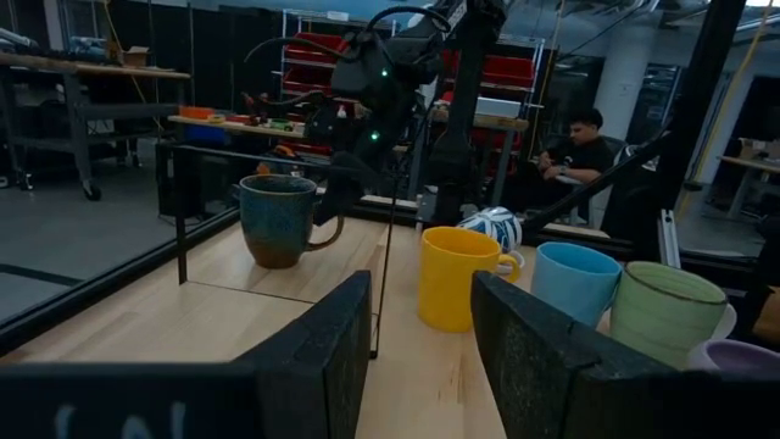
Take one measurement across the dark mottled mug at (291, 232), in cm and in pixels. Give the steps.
True size ≈ 12.1 cm
Opposite edges: (291, 176), (291, 266)
Apparent size = 266 - 176 = 90 px
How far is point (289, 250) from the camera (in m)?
0.515
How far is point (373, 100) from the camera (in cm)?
46.5
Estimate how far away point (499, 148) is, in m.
2.879
